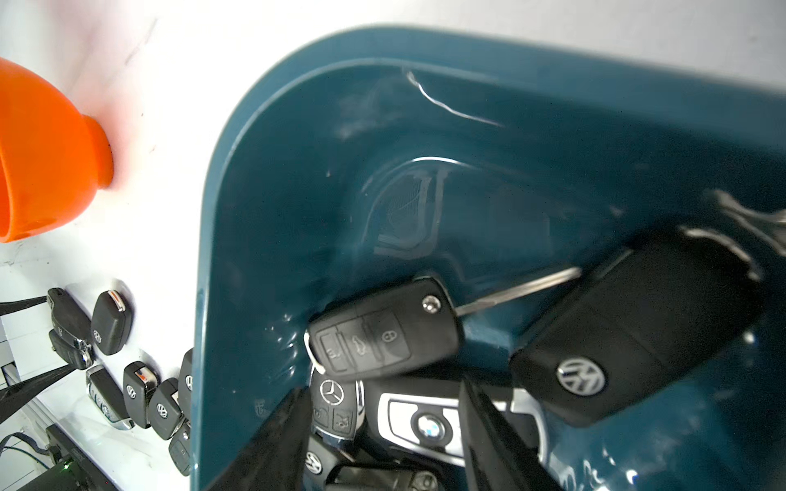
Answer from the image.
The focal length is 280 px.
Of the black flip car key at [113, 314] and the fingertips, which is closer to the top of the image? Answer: The black flip car key at [113, 314] is closer to the top edge than the fingertips.
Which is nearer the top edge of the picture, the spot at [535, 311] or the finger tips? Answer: The spot at [535, 311] is nearer the top of the picture than the finger tips.
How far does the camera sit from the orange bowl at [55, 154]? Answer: Estimated at 169 mm.
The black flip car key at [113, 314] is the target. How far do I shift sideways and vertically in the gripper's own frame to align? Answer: In the gripper's frame, pointing the fingers straight at the black flip car key at [113, 314] calls for a shift of 239 mm to the left and 71 mm down.
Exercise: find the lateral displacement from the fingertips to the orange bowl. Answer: Roughly 203 mm to the left for the orange bowl.
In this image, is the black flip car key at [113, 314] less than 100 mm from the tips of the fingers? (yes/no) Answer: no
